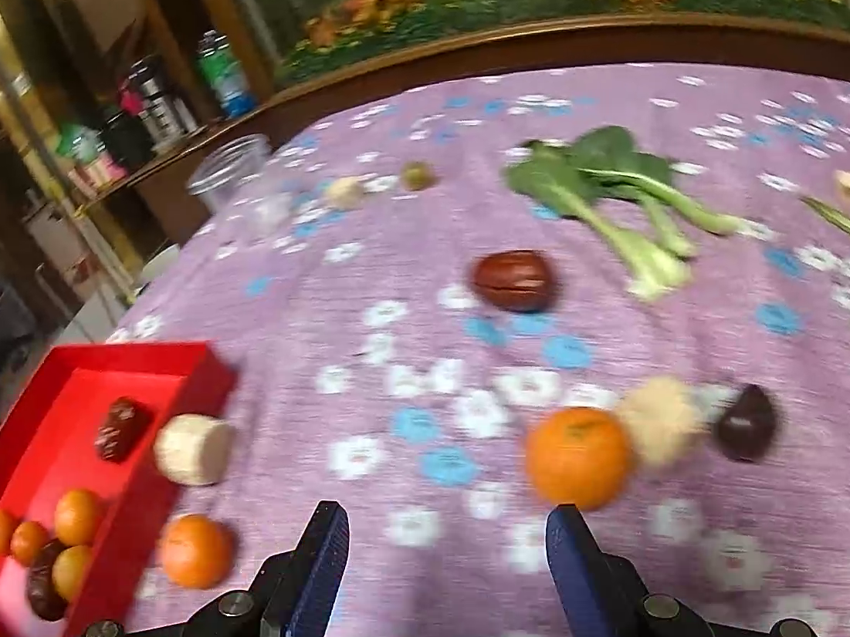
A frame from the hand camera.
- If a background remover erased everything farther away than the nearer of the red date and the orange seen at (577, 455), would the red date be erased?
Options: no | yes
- yes
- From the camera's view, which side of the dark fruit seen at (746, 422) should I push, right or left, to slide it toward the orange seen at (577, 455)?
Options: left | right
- right
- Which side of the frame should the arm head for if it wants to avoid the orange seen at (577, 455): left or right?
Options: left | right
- left
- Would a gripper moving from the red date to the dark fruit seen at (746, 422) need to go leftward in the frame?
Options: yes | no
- no
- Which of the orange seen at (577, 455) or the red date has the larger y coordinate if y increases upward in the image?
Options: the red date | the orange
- the red date
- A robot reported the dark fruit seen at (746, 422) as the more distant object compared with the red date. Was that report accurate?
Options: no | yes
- no
